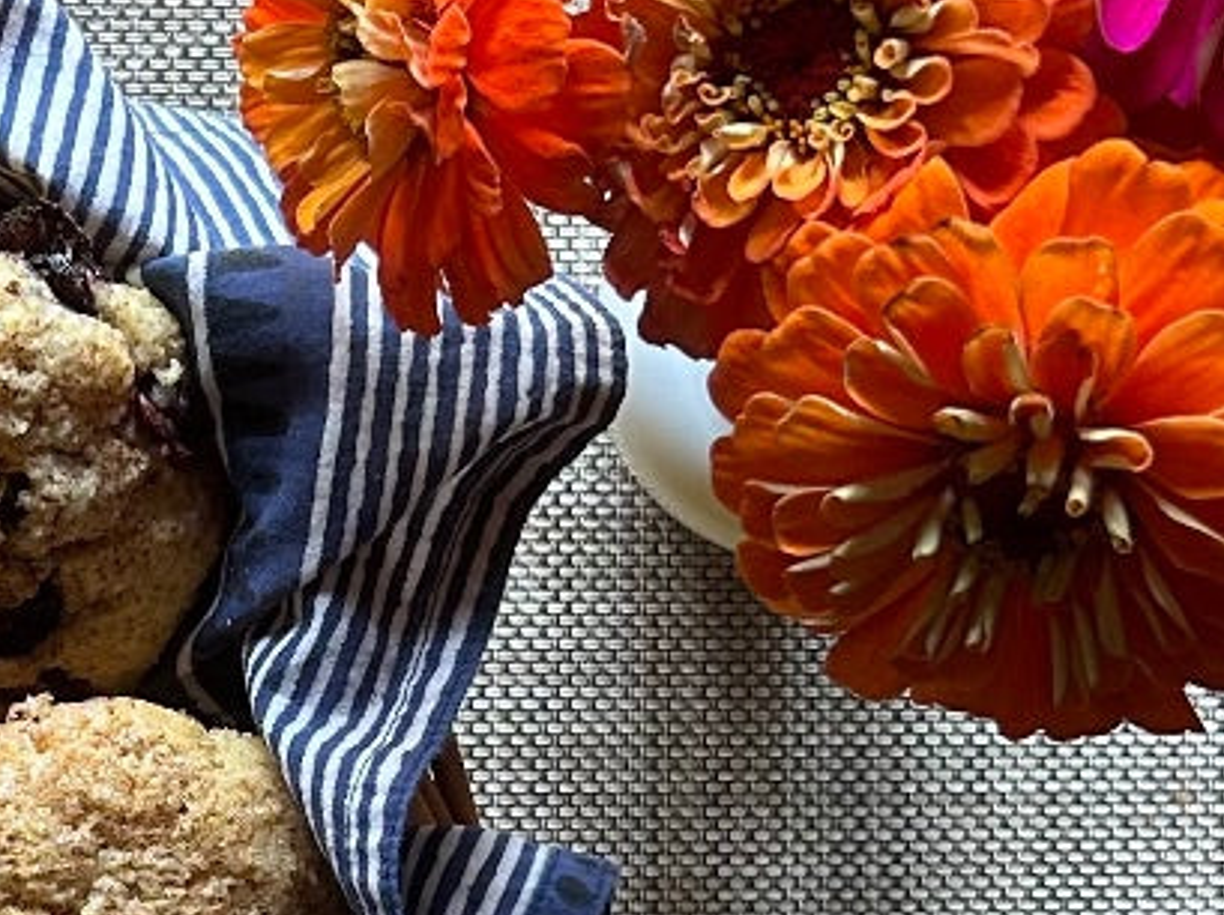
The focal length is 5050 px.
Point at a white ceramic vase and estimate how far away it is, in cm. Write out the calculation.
Pixel: (668, 429)
Edges: (617, 297), (722, 551)
Size in the image = √((722 - 617)² + (551 - 297)²) = 275 px
Physical size ≈ 4.3 cm
Depth = focal length · physical size / size in the image = 5050 · 4.3 / 275 = 79.0 cm
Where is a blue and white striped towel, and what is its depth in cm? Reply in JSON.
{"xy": [324, 635], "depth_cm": 73.9}
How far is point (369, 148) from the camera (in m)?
0.649
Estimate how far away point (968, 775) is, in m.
0.839
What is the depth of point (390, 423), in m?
0.727
